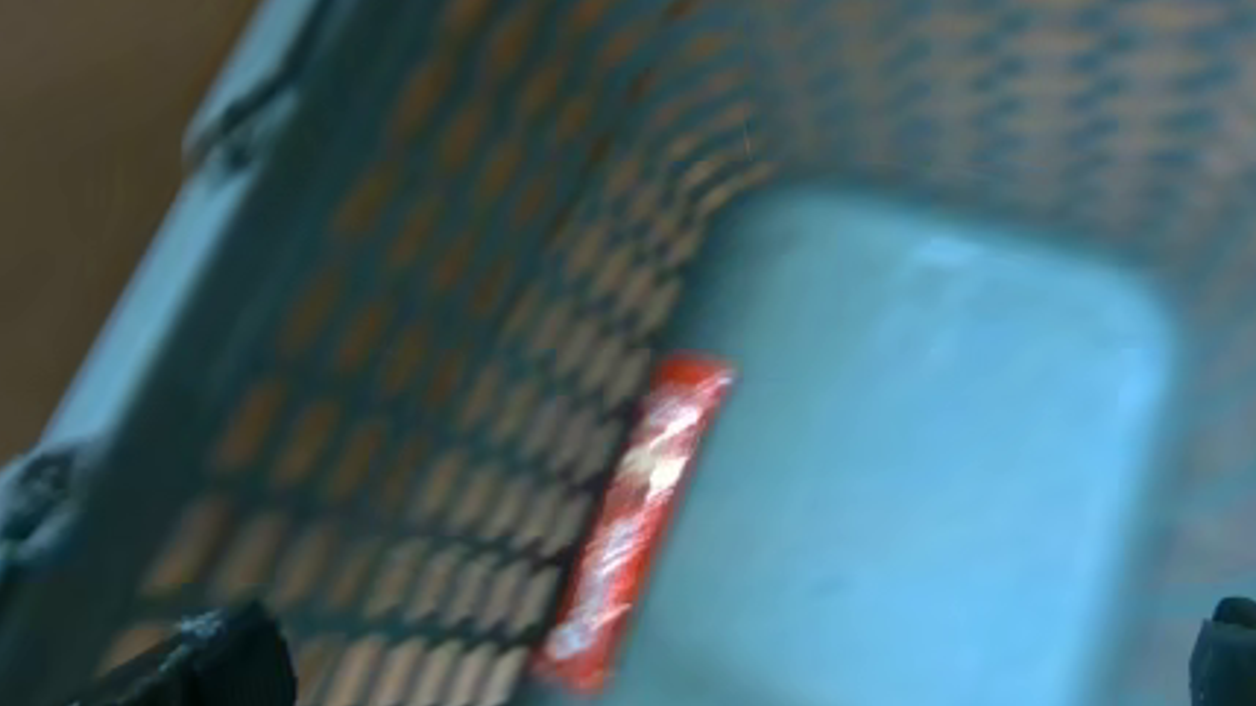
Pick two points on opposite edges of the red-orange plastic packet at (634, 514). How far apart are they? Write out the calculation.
Actual span ≈ 16.0 cm
Endpoints: (564, 687), (700, 357)
Apparent span = sqrt((700 - 564)^2 + (687 - 357)^2) = 357 px
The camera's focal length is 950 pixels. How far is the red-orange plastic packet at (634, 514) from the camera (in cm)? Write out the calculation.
Distance from the camera = focal length * actual span / apparent span = 950 * 16.0 / 357 = 42.6 cm
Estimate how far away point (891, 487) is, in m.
0.42
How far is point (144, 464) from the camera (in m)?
0.24
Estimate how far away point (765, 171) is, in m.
0.46
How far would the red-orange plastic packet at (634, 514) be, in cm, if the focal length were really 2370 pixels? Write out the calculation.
Distance from the camera = focal length * actual span / apparent span = 2370 * 16.0 / 357 = 106.2 cm
